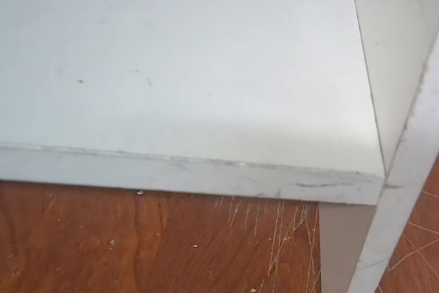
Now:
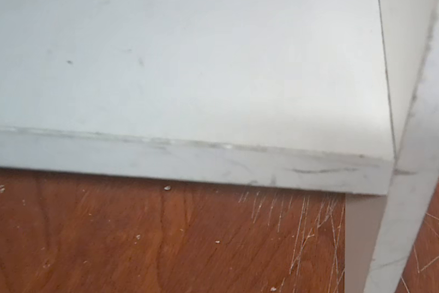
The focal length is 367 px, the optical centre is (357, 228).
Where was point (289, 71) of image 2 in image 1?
[286, 94]
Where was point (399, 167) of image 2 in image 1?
[388, 182]
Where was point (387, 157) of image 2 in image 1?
[378, 174]
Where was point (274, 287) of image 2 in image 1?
[254, 288]
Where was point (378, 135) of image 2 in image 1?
[369, 153]
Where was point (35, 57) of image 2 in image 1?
[45, 75]
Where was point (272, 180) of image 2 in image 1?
[278, 193]
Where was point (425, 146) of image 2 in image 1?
[411, 165]
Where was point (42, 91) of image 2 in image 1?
[58, 110]
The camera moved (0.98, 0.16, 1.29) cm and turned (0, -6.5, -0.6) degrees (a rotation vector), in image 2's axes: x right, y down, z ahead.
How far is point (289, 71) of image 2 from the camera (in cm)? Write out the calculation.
In image 1: (286, 94)
Lens distortion: small, but non-square pixels can throw off triangulation
Depth by eye ≈ 9.5 cm
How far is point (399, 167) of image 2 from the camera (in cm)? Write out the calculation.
In image 1: (388, 182)
Lens distortion: small, but non-square pixels can throw off triangulation
Depth by eye ≈ 8.1 cm
